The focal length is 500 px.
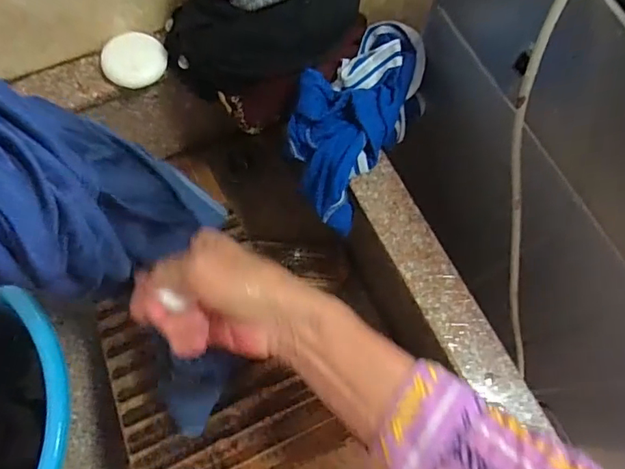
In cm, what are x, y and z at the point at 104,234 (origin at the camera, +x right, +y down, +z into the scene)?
(-10.1, 0.0, 24.2)

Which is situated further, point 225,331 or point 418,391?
point 225,331

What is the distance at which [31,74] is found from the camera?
0.483 m

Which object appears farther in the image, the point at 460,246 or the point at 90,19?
the point at 460,246

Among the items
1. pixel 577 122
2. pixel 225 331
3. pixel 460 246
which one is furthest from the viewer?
pixel 460 246

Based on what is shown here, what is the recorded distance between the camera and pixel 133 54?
47.0 cm

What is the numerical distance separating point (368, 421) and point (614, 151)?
0.280m

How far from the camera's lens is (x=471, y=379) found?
42.5cm

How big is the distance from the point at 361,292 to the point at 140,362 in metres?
0.261

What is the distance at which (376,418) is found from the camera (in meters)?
0.277

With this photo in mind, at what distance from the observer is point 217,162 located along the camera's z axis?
2.134 ft

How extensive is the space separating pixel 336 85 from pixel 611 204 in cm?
25.3

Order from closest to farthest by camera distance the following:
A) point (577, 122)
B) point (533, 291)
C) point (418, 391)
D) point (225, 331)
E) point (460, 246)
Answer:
point (418, 391) → point (225, 331) → point (577, 122) → point (533, 291) → point (460, 246)

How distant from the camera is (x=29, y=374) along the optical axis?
468 mm

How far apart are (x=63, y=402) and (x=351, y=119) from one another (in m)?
0.355

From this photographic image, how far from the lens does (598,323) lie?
405mm

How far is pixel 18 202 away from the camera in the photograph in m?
0.179

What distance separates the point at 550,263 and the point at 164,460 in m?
0.361

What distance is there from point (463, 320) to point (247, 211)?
33.4 centimetres

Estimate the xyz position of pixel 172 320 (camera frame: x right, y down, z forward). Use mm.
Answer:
(-87, 53, 309)

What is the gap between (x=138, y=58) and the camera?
46.9cm

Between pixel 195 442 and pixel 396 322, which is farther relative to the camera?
pixel 396 322

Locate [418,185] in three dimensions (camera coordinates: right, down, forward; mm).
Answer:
(122, -56, 575)
